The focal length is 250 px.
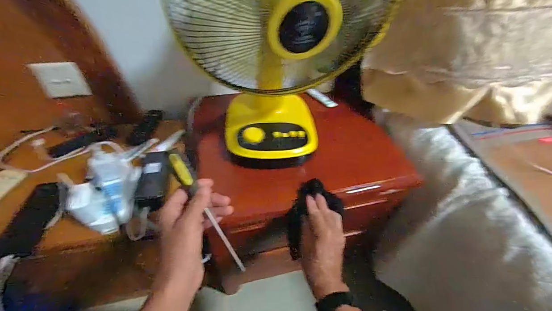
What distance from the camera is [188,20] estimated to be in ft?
1.123

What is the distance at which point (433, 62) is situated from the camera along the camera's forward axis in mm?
559

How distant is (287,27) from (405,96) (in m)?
0.428

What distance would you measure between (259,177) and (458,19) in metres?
0.524

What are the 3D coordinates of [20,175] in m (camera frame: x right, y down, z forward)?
(-0.585, 0.046, 0.581)

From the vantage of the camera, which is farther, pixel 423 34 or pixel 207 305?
pixel 207 305

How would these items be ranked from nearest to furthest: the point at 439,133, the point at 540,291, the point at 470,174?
1. the point at 540,291
2. the point at 470,174
3. the point at 439,133

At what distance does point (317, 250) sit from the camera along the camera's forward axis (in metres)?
0.424

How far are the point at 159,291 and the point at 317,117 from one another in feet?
2.056

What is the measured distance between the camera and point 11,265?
0.439 metres

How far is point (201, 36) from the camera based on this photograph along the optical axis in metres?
0.371

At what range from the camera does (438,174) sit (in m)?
0.569

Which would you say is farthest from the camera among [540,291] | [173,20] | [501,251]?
[501,251]

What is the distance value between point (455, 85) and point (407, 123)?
130 mm

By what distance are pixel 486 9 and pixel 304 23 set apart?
407 mm

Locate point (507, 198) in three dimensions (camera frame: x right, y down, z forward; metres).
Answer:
(0.443, 0.082, 0.484)

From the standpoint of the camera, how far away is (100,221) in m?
0.482

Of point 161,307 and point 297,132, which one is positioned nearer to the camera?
point 161,307

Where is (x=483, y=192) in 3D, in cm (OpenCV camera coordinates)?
(41.9, 7.5, 51.1)

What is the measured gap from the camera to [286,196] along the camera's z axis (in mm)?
618

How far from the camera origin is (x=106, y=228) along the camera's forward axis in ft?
1.614

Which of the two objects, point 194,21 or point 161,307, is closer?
point 161,307

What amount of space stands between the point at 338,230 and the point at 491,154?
0.405 meters
